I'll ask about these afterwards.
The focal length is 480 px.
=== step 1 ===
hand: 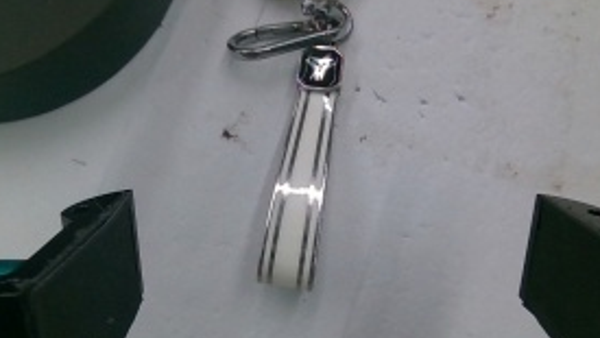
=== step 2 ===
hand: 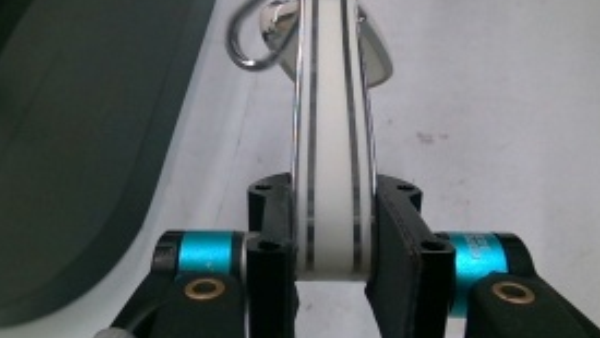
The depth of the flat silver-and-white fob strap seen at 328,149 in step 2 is 8.8 cm.
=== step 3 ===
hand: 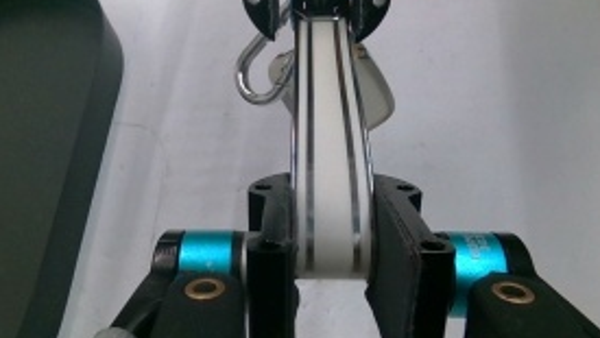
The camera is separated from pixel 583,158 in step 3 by 25.7 cm.
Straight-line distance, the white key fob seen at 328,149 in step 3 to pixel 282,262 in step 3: 2.4 cm.
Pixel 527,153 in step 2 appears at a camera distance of 25.0 cm.
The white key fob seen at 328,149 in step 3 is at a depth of 8.6 cm.
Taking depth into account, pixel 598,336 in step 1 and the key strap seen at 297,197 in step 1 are 9.1 cm apart.
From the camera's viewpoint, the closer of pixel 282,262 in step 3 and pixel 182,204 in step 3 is pixel 282,262 in step 3.
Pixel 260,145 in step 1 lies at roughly 18.0 cm from the camera.
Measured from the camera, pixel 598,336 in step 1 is 7.8 cm away.
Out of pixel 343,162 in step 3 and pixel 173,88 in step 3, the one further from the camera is pixel 173,88 in step 3.
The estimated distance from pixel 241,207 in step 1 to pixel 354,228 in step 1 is 4.2 cm.
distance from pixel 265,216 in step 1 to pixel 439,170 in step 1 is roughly 6.6 cm
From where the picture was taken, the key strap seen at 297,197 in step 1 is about 15.2 cm away.
